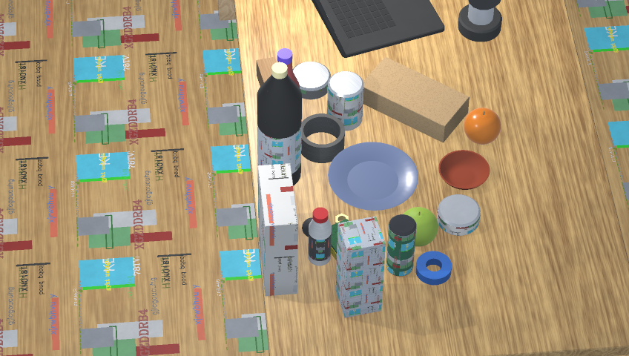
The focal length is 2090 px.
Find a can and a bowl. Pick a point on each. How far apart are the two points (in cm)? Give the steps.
Can: at (346, 99), depth ≈ 425.1 cm
Bowl: at (463, 169), depth ≈ 426.1 cm
Difference across the image ≈ 28.0 cm
Depth difference = 426.1 − 425.1 = 1.0 cm
Total distance = √(difference across the image² + depth difference²) = √(28.0² + 1.0²) = 28.0 cm
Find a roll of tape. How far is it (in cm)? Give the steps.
Location: (431, 275)
Edge pixels: (416, 265), (451, 270)
Span in pixels = √((451 − 416)² + (270 − 265)²) = 35 px
True span ≈ 6.8 cm
Distance = focal length × true span / span in pixels = 2090 × 6.8 / 35 = 406.1 cm
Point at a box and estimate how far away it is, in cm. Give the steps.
Location: (277, 229)
Edge pixels: (278, 164), (278, 294)
Span in pixels = 294 − 164 = 130 px
True span ≈ 25.9 cm
Distance = focal length × true span / span in pixels = 2090 × 25.9 / 130 = 416.4 cm
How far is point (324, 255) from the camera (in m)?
4.08
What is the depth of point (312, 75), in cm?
438.5
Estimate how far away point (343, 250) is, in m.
3.90
